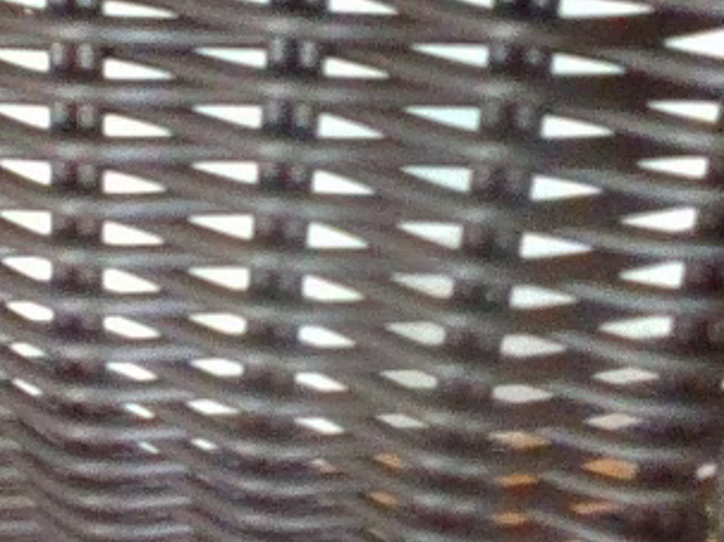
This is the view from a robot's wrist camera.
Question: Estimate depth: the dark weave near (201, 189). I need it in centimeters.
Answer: Approximately 17.1 cm.

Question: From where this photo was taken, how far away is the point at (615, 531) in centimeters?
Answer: It's roughly 17.2 cm from the lens.

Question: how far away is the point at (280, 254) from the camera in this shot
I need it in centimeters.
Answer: Depth: 17.1 cm.

